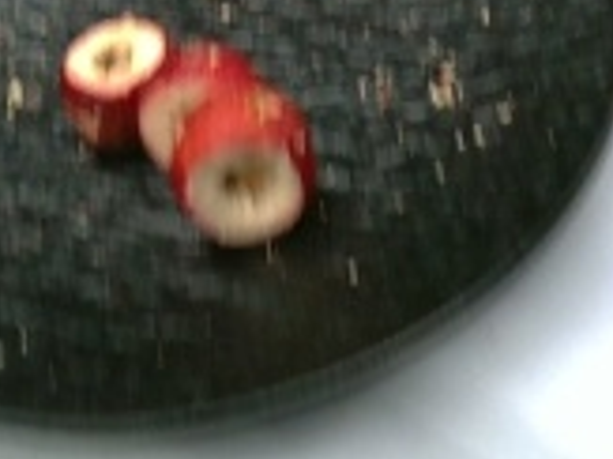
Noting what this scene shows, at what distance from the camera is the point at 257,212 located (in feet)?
0.572

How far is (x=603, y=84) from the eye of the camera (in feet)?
0.565

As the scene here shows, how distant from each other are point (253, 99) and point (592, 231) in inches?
3.05

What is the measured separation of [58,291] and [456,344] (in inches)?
3.35

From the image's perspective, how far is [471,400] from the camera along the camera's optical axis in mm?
162

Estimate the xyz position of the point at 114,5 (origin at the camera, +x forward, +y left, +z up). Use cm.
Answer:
(23.5, 5.7, 6.6)

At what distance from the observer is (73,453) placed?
0.167m

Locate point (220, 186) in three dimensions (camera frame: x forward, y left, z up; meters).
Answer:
(0.171, 0.019, 0.009)

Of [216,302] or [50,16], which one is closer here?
[216,302]

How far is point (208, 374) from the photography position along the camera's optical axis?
15.1cm

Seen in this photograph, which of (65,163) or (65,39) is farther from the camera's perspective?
(65,39)

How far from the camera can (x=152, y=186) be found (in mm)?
193

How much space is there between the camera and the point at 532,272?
0.579 ft

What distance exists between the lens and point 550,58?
183 mm

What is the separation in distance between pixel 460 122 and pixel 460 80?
0.013 metres

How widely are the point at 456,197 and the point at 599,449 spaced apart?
0.054 m

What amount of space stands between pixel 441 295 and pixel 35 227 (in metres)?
0.097

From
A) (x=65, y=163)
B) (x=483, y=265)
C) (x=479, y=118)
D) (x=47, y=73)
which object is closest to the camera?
(x=483, y=265)

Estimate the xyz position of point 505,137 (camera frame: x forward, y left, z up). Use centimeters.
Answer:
(17.5, -4.1, 1.9)

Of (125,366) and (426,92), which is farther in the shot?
(426,92)

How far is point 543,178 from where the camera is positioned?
0.164 metres

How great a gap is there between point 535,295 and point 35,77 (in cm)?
14.3

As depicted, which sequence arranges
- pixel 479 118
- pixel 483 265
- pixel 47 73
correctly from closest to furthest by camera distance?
1. pixel 483 265
2. pixel 479 118
3. pixel 47 73
